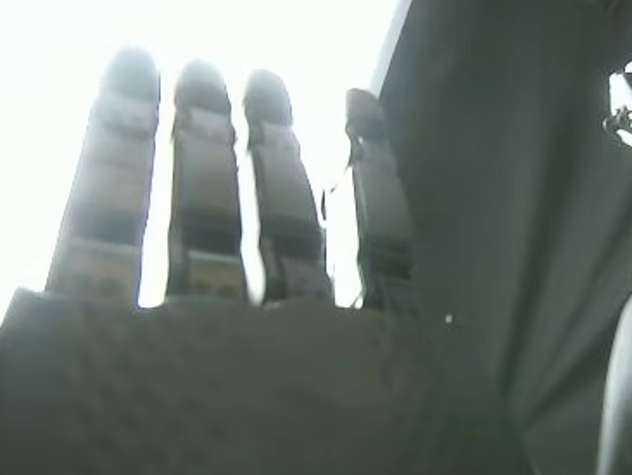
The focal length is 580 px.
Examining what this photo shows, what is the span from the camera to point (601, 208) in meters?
1.146

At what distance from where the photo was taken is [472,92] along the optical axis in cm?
114.4

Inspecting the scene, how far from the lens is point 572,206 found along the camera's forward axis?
1.156 m

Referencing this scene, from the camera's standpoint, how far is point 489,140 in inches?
45.33

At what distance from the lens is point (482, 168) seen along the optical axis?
117.0 centimetres

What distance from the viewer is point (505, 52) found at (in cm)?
111.7

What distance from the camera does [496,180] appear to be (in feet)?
3.824

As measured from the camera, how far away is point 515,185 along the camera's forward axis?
1154mm
